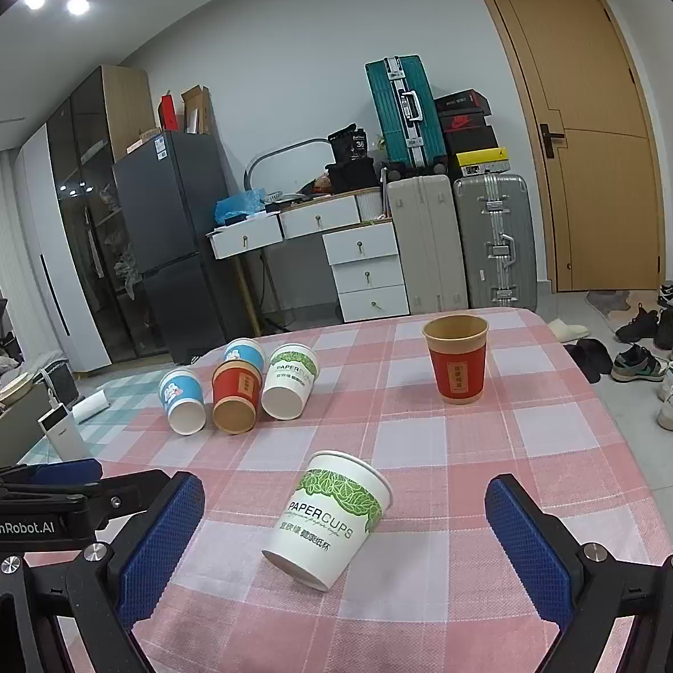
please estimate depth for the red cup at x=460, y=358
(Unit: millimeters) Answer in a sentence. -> From where the picture was taken, the red cup at x=460, y=358 is about 353 mm away.
